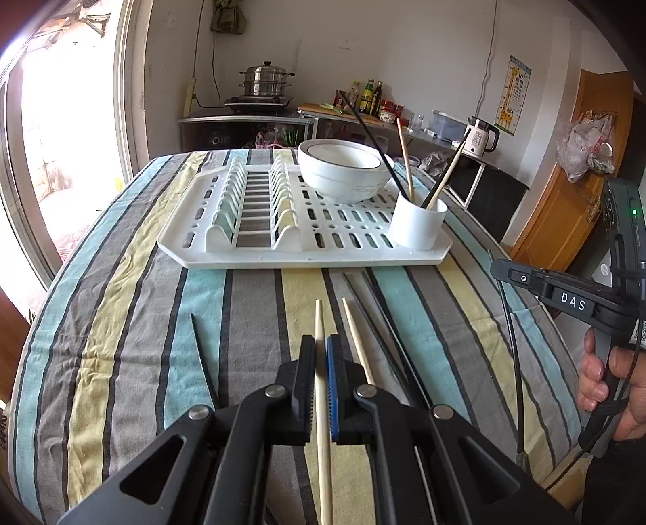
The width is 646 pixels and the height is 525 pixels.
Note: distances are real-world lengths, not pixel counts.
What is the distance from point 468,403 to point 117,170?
1.48 meters

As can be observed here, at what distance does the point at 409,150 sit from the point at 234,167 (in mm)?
1572

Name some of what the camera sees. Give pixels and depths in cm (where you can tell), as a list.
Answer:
- white kettle (483, 137): 100.2 cm
- pale round wooden chopstick (320, 323)

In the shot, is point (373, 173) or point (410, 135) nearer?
point (373, 173)

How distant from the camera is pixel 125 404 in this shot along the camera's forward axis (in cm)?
13.2

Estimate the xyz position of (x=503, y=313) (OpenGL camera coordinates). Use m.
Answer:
(0.251, -0.049, -0.267)

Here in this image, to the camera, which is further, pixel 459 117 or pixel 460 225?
pixel 459 117

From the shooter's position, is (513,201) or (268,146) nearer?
(268,146)

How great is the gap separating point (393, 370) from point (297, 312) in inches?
3.96

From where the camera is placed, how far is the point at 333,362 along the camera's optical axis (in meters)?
0.09

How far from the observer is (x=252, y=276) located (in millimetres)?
252

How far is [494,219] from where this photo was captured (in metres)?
1.62

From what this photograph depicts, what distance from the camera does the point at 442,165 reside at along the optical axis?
56.31 inches

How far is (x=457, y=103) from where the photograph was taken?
47.78 inches

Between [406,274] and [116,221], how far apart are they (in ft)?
1.43

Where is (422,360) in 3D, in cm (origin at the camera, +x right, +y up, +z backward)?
(9.6, -7.6, -20.7)

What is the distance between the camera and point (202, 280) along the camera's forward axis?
0.24 m

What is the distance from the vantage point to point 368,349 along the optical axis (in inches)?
8.25
